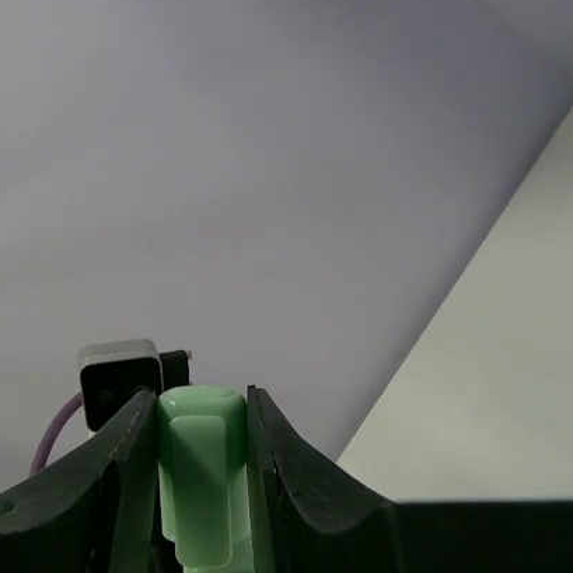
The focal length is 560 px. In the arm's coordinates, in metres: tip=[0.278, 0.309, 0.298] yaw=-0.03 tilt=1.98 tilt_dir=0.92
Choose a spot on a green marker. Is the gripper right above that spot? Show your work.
Green marker: pixel (206, 520)
Going straight down, the gripper lands: right of the image
Gap right in the image ≈ -0.022 m
Gap up in the image ≈ -0.011 m
Image right, in the arm's axes = (cos(yaw), sin(yaw)) = (cos(-0.03), sin(-0.03)) = (1.000, -0.030)
Image up, in the arm's axes = (-sin(yaw), cos(yaw)) = (0.030, 1.000)
Move = gap right × image right + gap up × image up = -0.022 × (1.000, -0.030) + (-0.011) × (0.030, 1.000) = (-0.022, -0.010) m
Goal = tip + move = (0.278, 0.309) + (-0.022, -0.010) = (0.256, 0.299) m
Length of the move = √((-0.022)² + (-0.010)²) = 0.024 m
Lined up (within 0.02 m)? 0.024 ≥ 0.02, so no
